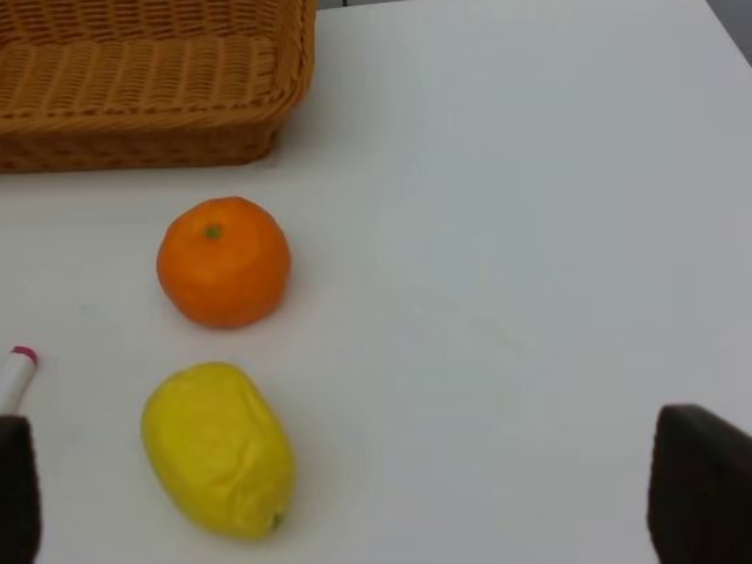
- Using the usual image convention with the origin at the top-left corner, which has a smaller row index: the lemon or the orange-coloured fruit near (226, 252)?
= the orange-coloured fruit
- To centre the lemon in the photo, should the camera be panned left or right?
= left
